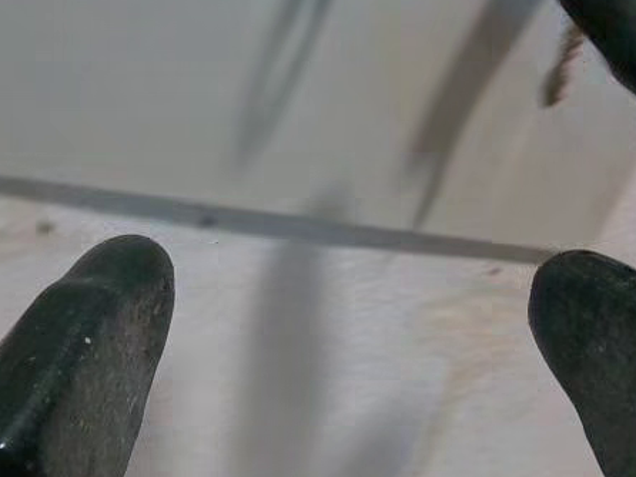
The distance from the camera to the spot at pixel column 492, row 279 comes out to 9.3 inches.
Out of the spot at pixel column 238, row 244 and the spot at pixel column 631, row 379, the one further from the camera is the spot at pixel column 238, row 244.
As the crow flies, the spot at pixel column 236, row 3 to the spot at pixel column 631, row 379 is 5.4 inches.
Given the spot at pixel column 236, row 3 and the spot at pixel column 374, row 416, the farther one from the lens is the spot at pixel column 374, row 416.
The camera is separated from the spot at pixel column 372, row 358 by 9.8 inches.
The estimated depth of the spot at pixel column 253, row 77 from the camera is 6.8 inches.
